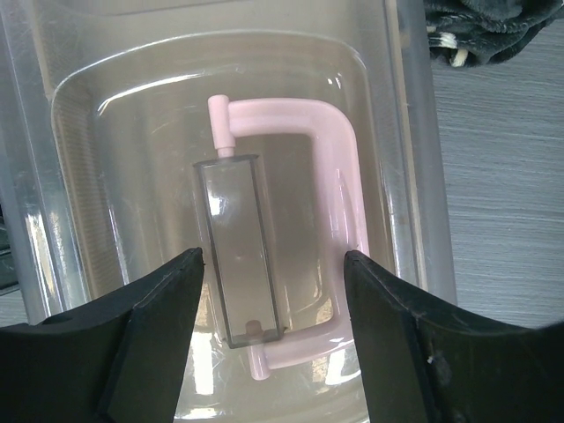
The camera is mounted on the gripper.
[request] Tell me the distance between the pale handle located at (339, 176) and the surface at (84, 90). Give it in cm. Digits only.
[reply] 12.1
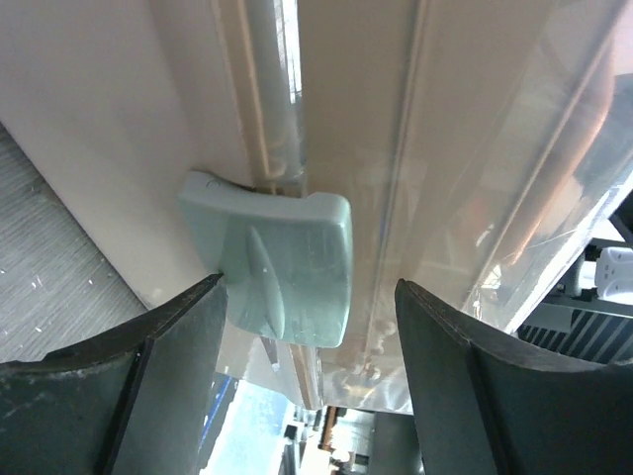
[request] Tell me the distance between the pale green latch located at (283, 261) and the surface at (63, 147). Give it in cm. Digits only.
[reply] 9.1
